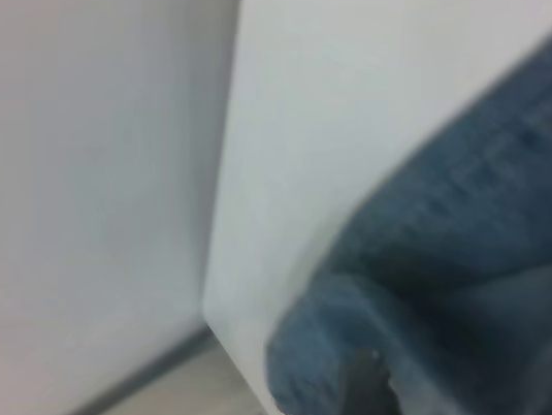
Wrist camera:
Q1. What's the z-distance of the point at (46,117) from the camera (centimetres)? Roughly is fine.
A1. It's about 37 centimetres away.

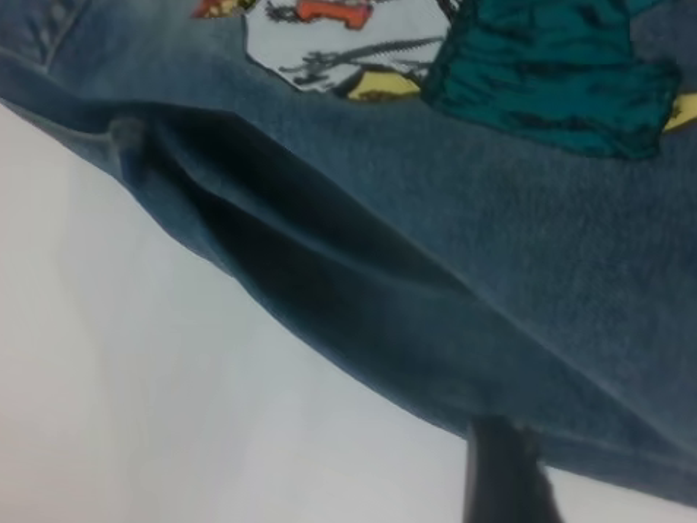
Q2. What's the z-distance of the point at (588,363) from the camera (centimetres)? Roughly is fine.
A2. It's about 21 centimetres away.

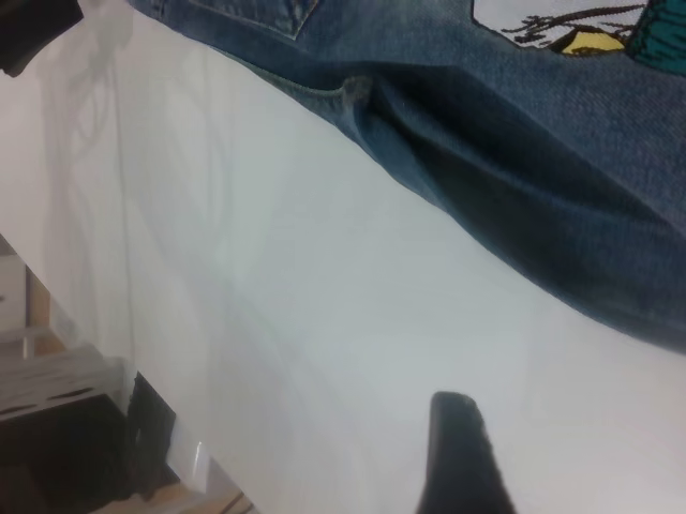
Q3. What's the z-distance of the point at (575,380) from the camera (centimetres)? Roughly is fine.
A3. It's about 25 centimetres away.

